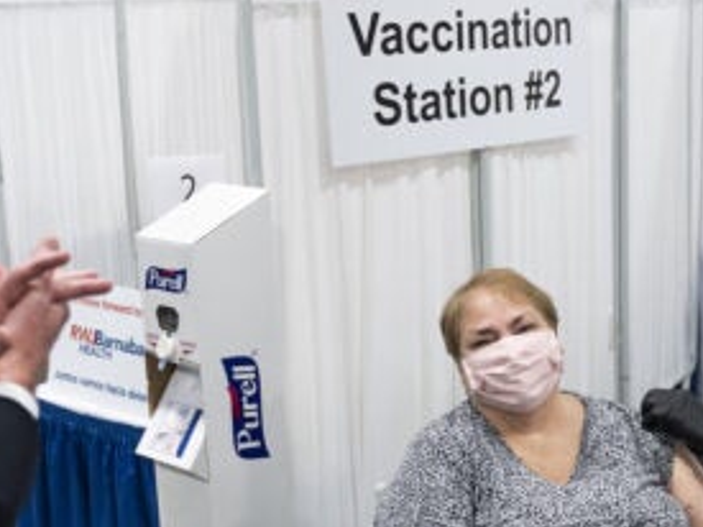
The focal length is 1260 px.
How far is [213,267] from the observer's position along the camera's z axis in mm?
2277

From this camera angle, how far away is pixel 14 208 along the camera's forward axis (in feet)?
14.9

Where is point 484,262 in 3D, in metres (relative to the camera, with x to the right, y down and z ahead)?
(0.31, 0.00, 2.95)

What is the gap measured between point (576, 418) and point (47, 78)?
2.80 m

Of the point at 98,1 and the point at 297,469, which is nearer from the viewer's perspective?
the point at 297,469

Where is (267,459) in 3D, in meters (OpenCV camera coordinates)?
(-0.16, 0.38, 2.43)

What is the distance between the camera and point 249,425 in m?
2.38

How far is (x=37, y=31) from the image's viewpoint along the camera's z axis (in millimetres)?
4381

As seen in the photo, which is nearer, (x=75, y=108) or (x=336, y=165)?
(x=336, y=165)

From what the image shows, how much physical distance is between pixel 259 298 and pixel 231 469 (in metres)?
0.33

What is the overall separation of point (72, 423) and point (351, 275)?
0.73 metres

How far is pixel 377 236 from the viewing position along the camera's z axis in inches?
109

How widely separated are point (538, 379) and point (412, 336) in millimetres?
830

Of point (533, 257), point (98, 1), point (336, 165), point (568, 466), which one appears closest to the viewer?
point (568, 466)

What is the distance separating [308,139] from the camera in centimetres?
260

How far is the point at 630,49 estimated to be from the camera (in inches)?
132

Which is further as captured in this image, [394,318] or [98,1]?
[98,1]

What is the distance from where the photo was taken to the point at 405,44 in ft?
8.60

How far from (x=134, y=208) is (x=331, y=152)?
169 cm

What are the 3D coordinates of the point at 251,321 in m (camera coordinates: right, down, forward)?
(-0.18, 0.11, 2.36)

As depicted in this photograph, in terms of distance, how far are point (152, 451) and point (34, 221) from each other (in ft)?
7.68

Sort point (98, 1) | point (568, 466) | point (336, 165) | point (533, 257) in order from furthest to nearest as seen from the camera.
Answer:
point (98, 1) → point (533, 257) → point (336, 165) → point (568, 466)

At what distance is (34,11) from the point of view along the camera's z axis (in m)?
4.36
